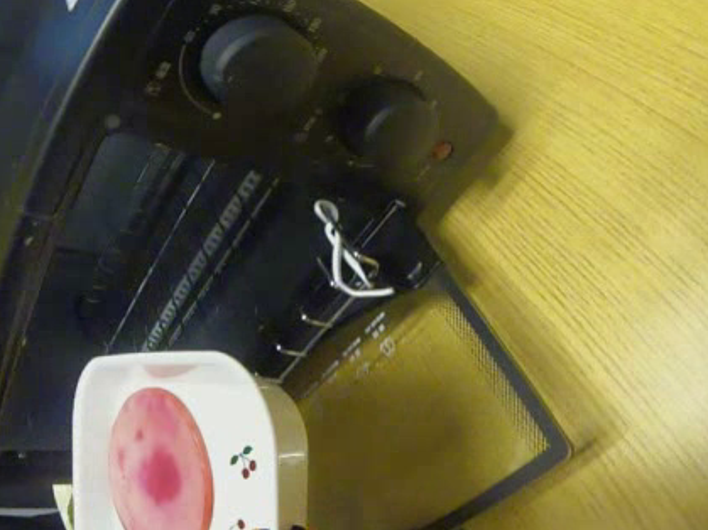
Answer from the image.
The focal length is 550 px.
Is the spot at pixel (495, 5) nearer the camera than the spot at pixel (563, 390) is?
no

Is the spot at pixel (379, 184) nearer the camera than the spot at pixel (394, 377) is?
yes

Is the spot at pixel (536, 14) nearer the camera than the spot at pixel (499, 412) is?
no

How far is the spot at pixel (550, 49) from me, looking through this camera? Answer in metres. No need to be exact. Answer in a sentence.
The depth is 0.26 meters.

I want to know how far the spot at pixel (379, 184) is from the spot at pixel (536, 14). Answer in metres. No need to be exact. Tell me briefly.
About 0.16 meters.

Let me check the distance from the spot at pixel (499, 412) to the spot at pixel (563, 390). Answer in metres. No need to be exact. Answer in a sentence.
That's roughly 0.03 meters.

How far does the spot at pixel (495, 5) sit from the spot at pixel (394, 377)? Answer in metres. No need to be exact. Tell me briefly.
Around 0.26 meters, point to point.

